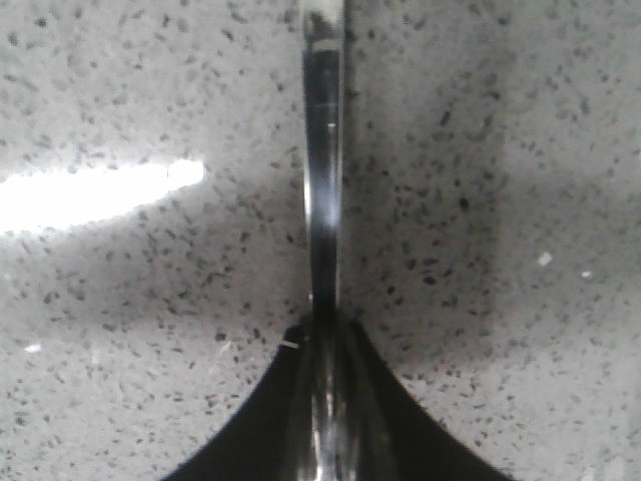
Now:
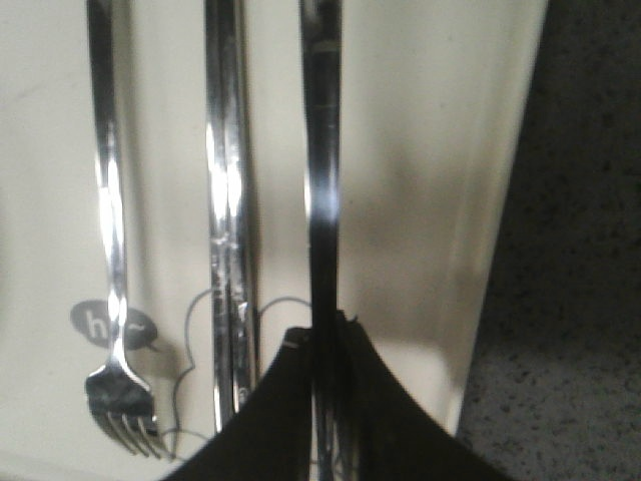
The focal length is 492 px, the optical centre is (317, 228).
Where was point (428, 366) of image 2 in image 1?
out of view
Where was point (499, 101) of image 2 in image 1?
out of view
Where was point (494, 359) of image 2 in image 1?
out of view
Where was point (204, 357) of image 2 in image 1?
out of view
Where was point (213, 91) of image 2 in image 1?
out of view
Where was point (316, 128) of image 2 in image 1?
moved
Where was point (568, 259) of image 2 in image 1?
out of view
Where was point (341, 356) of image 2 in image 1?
on the gripper
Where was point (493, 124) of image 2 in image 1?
out of view
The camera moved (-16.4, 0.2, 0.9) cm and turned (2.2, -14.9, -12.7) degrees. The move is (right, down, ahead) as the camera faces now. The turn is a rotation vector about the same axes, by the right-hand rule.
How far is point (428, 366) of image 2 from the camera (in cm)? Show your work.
In image 1: out of view, so can't triangulate
Depth by eye ≈ 14.6 cm
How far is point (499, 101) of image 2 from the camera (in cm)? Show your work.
In image 1: out of view, so can't triangulate
Depth by eye ≈ 11.9 cm
